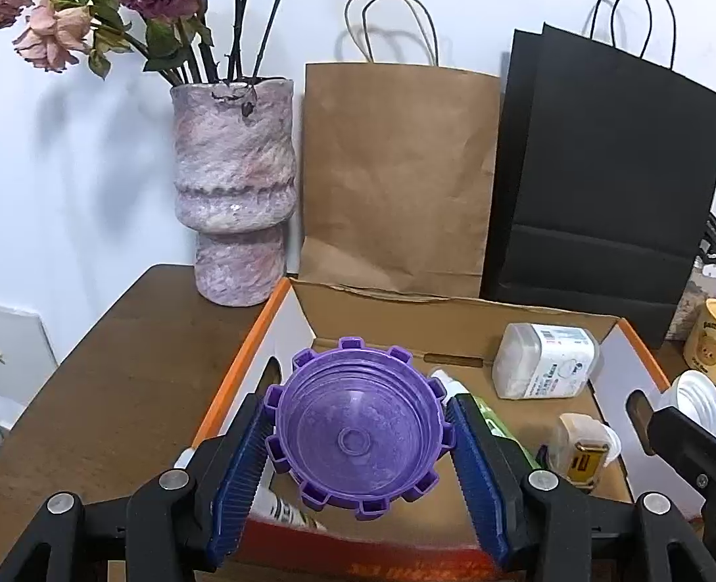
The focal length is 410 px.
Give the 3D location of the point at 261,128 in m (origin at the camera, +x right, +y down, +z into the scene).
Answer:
(-0.086, -0.145, 0.336)

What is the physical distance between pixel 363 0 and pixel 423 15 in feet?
0.219

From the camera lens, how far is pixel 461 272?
424mm

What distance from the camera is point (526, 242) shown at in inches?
14.53

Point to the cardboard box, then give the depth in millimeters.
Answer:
(617, 333), 328 millimeters

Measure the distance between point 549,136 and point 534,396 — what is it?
23.4 centimetres

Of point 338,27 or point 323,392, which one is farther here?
point 338,27

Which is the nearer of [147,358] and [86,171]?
[147,358]

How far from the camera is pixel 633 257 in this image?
1.188 feet

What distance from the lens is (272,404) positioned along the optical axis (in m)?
0.107

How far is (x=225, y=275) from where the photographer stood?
41.0cm

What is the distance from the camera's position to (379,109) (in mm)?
374

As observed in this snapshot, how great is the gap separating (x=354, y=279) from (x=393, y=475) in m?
0.351

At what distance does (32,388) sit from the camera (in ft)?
2.366

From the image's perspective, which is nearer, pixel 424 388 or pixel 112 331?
pixel 424 388

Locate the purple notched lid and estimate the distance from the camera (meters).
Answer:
(358,429), 0.107 meters

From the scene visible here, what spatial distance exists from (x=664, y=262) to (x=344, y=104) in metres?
0.389

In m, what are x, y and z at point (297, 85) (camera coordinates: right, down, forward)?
(-0.067, -0.228, 0.407)

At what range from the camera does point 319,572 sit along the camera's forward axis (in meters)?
0.190
